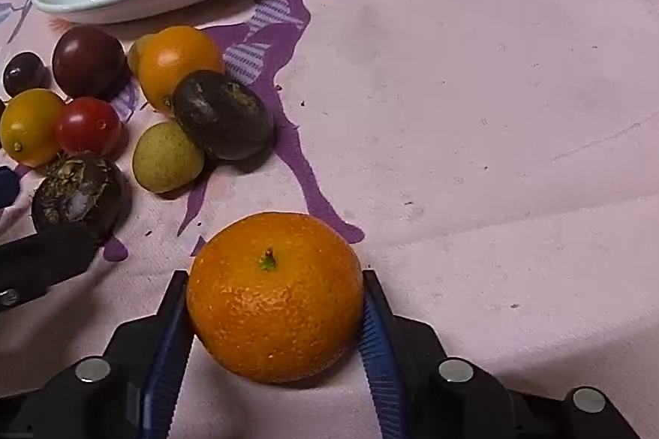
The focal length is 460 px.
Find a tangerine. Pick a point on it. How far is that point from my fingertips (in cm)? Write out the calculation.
Where the fingertips would meet: at (280, 294), depth ≈ 12.9 cm
Tangerine: at (275, 307), depth ≈ 9.5 cm
Forward = object depth - fingertip depth = 9.5 - 12.9 = -3.4 cm
Right of the fingertips ≈ -0.1 cm
Down from the fingertips ≈ -0.7 cm
Total distance = sqrt(forward^2 + right^2 + down^2) = sqrt((-3.4)^2 + (-0.1)^2 + (-0.7)^2) = 3.5 cm
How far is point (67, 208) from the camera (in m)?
0.158
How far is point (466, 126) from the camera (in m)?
0.152
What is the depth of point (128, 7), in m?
0.229
